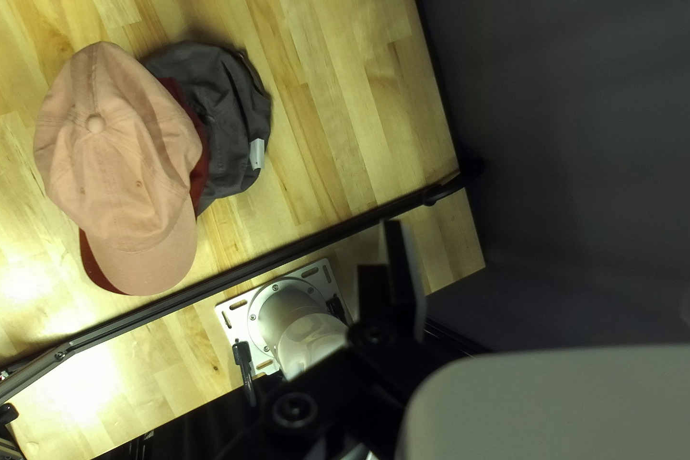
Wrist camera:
If the frame stays fixed, which way must the picture move to put the pink hat in the centre, right or left?
right

A person stands in front of the camera, facing it. Which of their hands, right or left, is nearer to the pink hat?
right

